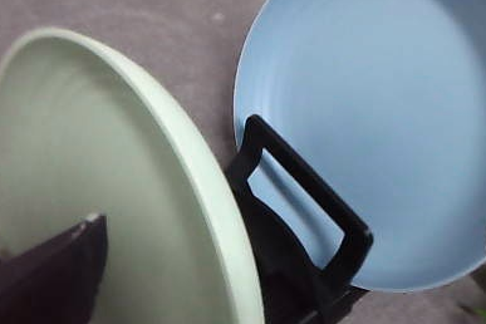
Find the green plate. Give the pixel, then the depth in cm.
106,192, 24.4 cm
